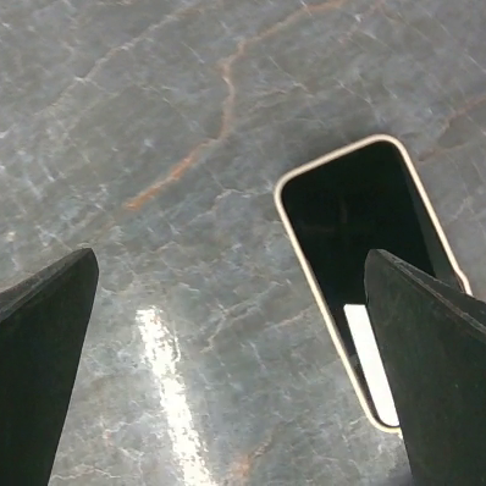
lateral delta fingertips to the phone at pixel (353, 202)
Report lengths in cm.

Right by 6.6 cm.

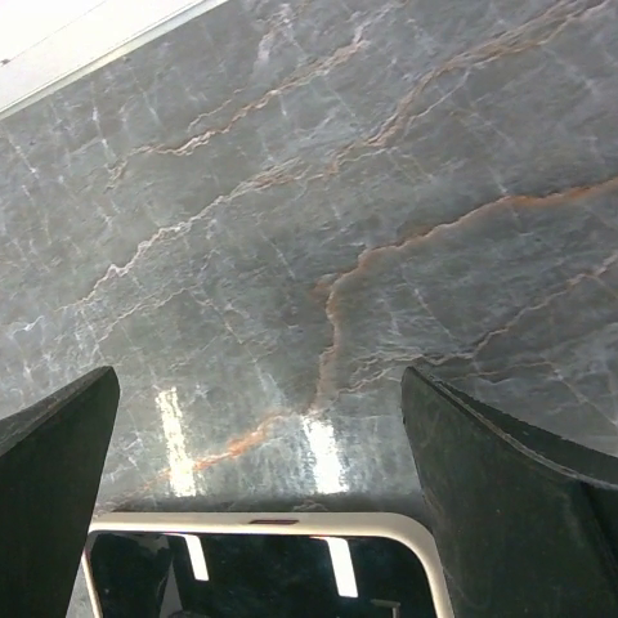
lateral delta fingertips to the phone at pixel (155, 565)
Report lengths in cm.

Left by 4.2 cm.

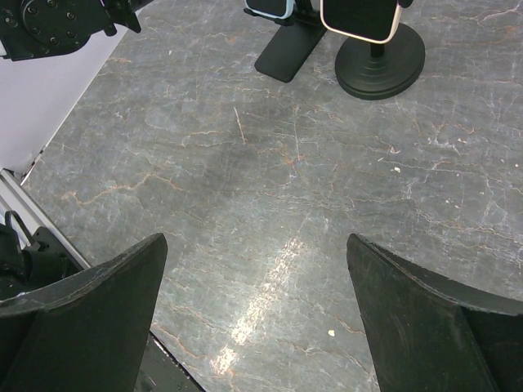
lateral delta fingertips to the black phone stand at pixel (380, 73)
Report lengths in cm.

Right by 15.8 cm.

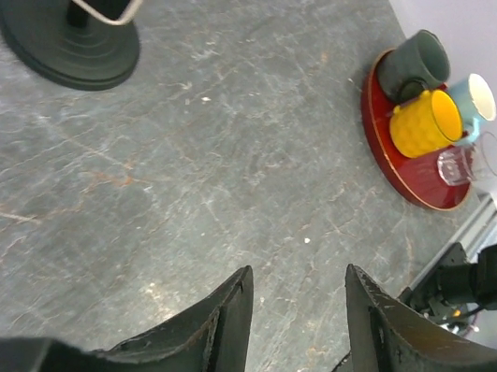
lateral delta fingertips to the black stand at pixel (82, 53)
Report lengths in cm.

Left by 19.8 cm.

